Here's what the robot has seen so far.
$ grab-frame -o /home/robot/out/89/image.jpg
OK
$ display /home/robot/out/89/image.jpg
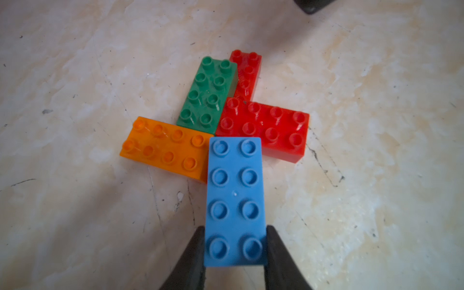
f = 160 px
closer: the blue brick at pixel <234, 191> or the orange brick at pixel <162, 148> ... the blue brick
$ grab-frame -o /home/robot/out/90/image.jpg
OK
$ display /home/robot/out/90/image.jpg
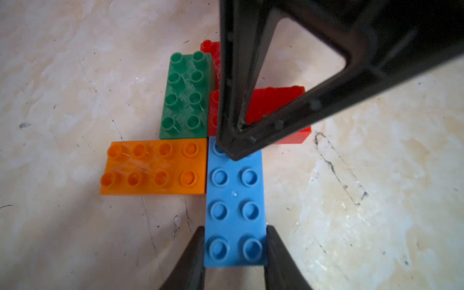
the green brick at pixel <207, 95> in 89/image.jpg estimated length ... 59mm
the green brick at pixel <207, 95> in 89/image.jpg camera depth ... 126mm
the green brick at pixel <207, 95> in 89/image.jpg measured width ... 29mm
